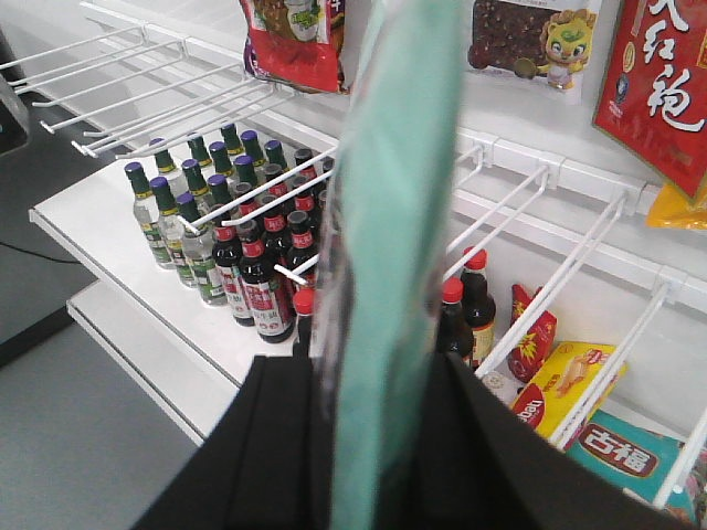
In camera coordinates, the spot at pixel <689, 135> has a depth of 17.1 inches.
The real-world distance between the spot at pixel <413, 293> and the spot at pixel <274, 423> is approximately 1.4 inches.
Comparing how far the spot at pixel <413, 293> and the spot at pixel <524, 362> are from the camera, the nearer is the spot at pixel <413, 293>.
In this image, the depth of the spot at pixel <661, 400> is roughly 28.8 inches.
